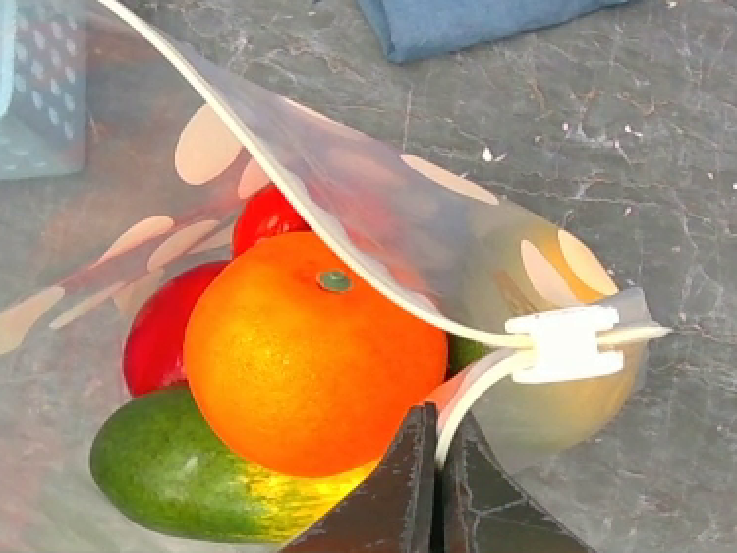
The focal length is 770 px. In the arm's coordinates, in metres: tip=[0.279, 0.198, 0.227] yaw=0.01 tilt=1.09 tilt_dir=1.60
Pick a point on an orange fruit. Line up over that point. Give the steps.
Orange fruit: at (307, 367)
Spot straight below the gripper: (459, 458)
Gap right in the image ≈ -0.038 m
Gap up in the image ≈ 0.018 m
Image right, in the arm's axes = (cos(yaw), sin(yaw)) = (cos(0.01), sin(0.01)) = (1.000, 0.010)
Image up, in the arm's axes = (-sin(yaw), cos(yaw)) = (-0.010, 1.000)
Move = gap right * image right + gap up * image up = -0.038 * (1.000, 0.010) + 0.018 * (-0.010, 1.000) = (-0.038, 0.018) m
Goal = tip + move = (0.279, 0.198) + (-0.038, 0.018) = (0.241, 0.216) m
Length of the move = sqrt((-0.038)^2 + 0.018^2) = 0.042 m
Lined up before the move (within 0.02 m)? 0.042 >= 0.02, so no
